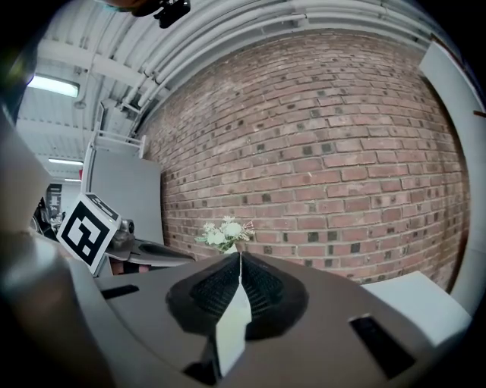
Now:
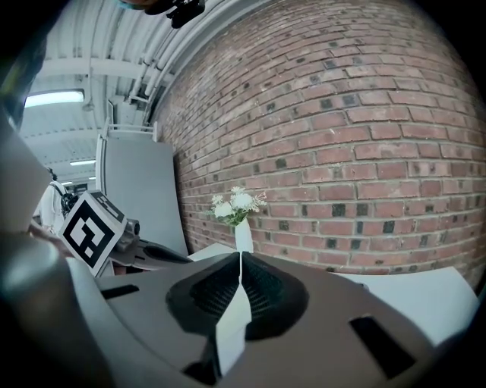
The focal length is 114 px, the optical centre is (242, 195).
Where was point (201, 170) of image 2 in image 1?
[190, 194]
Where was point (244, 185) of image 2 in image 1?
[233, 213]
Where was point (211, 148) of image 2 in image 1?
[202, 175]
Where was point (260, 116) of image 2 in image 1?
[251, 154]
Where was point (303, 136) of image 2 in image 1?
[286, 177]
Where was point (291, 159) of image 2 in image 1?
[275, 195]
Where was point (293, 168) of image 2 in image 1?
[276, 202]
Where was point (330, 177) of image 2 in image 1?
[306, 211]
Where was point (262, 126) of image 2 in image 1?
[252, 163]
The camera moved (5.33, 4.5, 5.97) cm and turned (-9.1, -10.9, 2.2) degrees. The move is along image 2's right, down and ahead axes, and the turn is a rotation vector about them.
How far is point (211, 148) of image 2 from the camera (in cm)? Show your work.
In image 1: (202, 175)
Lens distortion: small
Corrected for the turn = (202, 175) rotated by (9.1, 10.9, -2.2) degrees = (223, 158)
Shift in x = 223 - 211 = 12 px
Pixels from centre = 223 - 242 = -19 px
Depth = (focal length * move right - pixels from centre * move ahead) / shift = (114 * 5.33 - (-19) * 5.97) / 12 = (607.62 - (-113.43)) / 12 = 721.05 / 12 = 60.1 cm
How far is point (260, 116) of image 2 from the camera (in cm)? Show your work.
In image 1: (251, 154)
Lens distortion: too large to triangulate
Depth: about 40.4 cm
